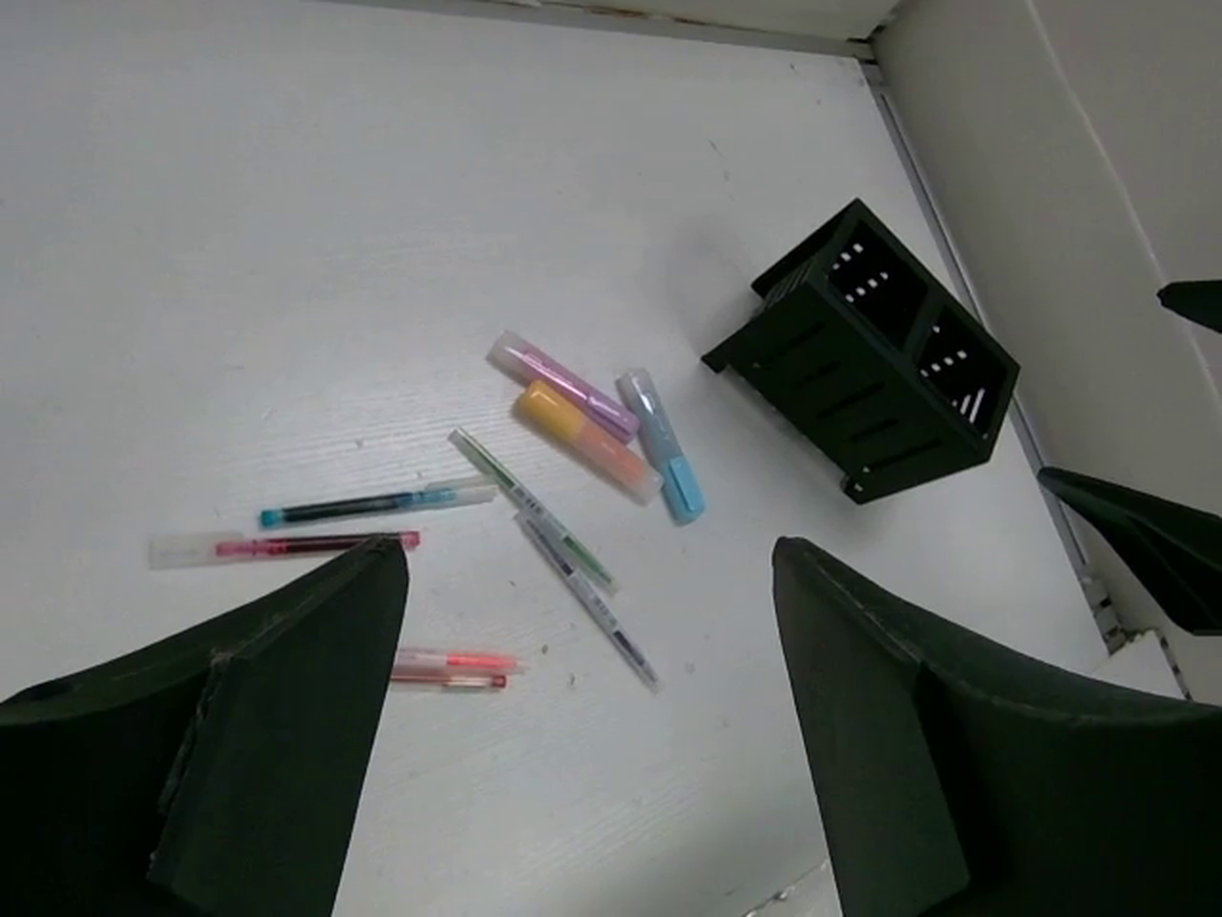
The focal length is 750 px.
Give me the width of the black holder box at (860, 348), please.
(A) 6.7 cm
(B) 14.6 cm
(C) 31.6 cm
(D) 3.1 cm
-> B
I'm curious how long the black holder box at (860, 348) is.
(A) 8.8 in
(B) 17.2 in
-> A
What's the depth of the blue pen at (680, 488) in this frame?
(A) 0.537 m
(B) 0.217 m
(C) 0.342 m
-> A
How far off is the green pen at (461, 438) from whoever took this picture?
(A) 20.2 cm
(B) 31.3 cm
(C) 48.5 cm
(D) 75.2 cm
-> C
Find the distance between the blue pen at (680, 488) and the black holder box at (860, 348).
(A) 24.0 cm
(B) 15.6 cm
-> B
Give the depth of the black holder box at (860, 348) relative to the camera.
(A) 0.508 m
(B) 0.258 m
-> A
